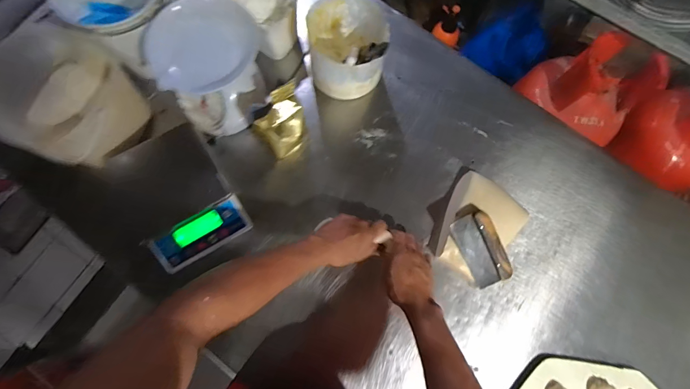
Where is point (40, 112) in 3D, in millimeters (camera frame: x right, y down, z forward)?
(-593, -160, 647)

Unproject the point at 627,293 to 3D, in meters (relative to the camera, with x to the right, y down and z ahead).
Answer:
(0.571, 0.201, 0.674)

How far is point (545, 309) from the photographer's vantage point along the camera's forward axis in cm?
66.7

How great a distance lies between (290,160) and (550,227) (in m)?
0.582

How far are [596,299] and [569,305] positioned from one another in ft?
0.186

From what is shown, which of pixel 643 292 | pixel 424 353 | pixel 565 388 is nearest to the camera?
pixel 424 353

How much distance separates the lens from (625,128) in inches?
43.09

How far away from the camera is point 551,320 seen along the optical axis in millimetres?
664

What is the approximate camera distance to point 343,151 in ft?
2.468

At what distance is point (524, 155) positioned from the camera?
73.8 cm

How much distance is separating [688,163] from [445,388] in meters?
1.097

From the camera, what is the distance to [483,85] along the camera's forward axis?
30.10 inches

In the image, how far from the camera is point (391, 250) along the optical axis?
0.614 metres

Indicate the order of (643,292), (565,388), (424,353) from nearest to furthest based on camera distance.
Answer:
(424,353) → (565,388) → (643,292)

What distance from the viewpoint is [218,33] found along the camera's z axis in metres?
0.616

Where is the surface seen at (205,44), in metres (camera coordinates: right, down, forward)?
(-0.256, -0.274, 0.610)

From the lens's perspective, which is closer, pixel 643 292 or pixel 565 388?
pixel 565 388

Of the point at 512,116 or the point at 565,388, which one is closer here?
the point at 565,388

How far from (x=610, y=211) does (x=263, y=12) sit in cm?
88.3

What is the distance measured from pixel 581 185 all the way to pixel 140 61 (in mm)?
940

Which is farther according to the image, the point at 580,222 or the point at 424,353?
the point at 580,222

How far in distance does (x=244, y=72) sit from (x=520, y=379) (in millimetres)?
796

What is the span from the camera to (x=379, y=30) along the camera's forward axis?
696 millimetres
